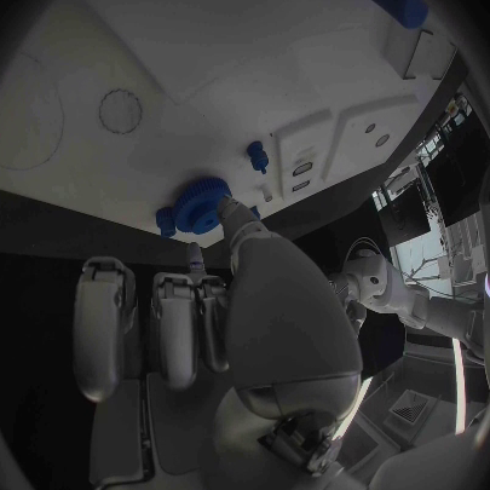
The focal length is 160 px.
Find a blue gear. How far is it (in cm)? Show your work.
Pixel: (196, 209)
Opposite edges: (188, 231), (211, 178)
Apparent size = √((211 − 188)² + (231 − 178)²) = 58 px
Physical size ≈ 5.3 cm
Distance = focal length × physical size / apparent size = 160 × 5.3 / 58 = 14.6 cm
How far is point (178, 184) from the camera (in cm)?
13.1
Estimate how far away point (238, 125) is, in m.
0.097
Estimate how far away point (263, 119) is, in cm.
9.8
